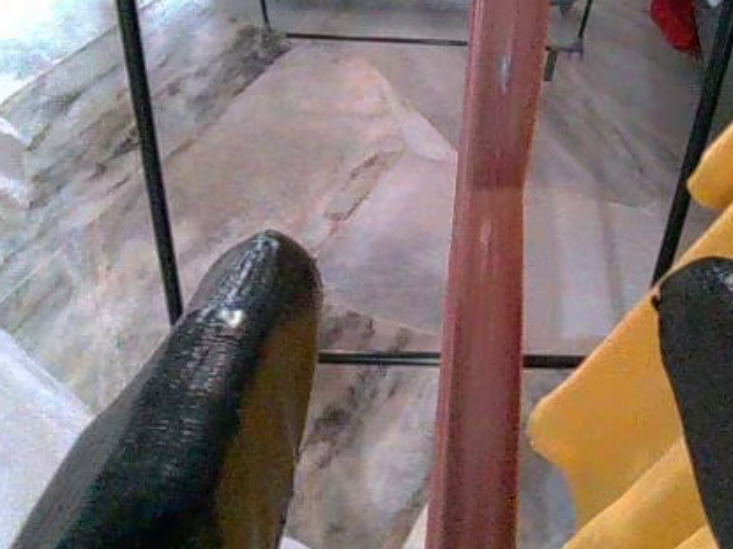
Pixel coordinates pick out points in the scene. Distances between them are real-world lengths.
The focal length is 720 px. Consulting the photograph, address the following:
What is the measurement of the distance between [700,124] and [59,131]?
2.924 ft

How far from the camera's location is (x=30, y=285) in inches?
36.70

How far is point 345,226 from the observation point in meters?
0.971

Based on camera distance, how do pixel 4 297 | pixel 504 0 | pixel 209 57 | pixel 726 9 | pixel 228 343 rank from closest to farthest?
pixel 228 343, pixel 504 0, pixel 726 9, pixel 4 297, pixel 209 57

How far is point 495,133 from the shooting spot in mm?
106

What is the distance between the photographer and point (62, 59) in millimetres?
1190

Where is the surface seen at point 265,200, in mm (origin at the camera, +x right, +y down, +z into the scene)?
(-137, -104, 1001)

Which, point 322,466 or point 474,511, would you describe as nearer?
point 474,511

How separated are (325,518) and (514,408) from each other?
72.1 cm

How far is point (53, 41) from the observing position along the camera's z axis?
121.9cm

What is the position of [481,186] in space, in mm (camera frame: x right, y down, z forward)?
(17, -13, 103)

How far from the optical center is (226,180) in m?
1.022

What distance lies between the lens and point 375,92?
111.9 centimetres

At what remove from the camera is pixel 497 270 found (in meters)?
0.094

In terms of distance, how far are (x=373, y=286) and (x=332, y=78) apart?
403 mm

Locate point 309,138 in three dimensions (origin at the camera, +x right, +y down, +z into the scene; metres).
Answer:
(-0.082, -0.204, 1.066)

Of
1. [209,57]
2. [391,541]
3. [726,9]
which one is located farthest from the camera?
[209,57]

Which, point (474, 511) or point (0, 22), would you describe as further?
point (0, 22)

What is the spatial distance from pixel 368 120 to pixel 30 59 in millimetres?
566

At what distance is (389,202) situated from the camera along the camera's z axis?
994 mm

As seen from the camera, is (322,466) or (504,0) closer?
(504,0)

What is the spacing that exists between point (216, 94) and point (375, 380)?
549mm

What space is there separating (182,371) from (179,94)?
113.3 cm
